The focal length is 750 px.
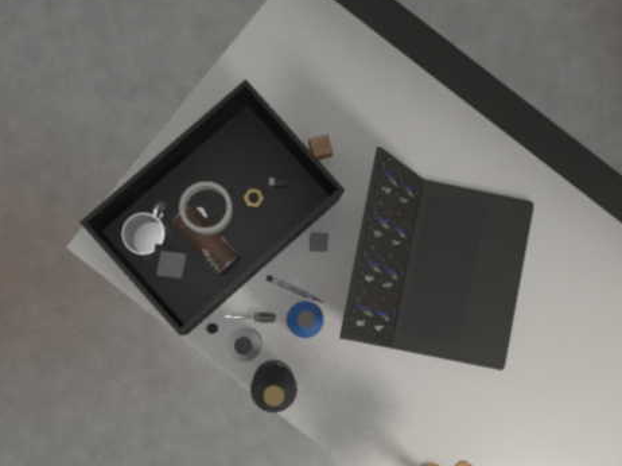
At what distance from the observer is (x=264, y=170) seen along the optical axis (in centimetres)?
143.5

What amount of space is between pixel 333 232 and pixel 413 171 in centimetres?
18.7

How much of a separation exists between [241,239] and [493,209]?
1.571 feet

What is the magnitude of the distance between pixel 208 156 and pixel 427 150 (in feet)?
1.371

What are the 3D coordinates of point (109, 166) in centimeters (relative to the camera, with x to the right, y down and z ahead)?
(-61.7, -20.3, 232.1)

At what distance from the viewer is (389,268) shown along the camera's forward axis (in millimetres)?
1351

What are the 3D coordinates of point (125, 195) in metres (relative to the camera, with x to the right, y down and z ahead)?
(-0.327, -0.065, 1.336)

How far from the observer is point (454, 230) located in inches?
56.29

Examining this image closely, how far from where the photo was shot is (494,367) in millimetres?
1403

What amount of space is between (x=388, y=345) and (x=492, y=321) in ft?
0.666

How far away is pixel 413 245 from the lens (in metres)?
1.423

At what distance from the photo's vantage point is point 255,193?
1420 mm

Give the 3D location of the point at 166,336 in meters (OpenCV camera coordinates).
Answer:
(-0.439, 0.313, 2.269)

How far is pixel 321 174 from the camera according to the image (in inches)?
53.04

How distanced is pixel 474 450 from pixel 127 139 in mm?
1457

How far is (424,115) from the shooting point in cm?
146.6

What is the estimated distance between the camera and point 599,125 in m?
2.414
